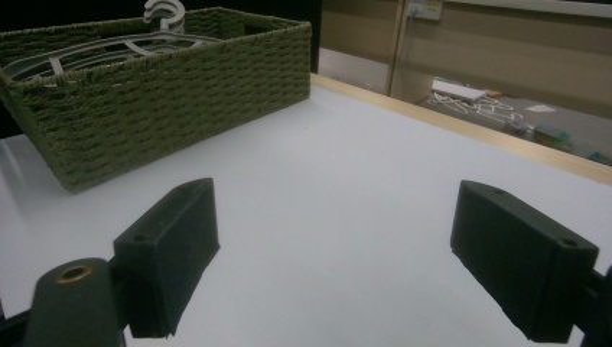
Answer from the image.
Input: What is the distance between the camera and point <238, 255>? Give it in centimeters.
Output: 26.8 centimeters
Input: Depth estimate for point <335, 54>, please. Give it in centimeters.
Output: 244.9 centimeters
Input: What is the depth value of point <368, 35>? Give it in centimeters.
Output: 182.3 centimeters
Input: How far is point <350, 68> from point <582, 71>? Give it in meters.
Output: 1.460 meters
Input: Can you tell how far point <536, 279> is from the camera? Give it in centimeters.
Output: 7.1 centimeters
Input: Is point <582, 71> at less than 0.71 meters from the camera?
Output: No
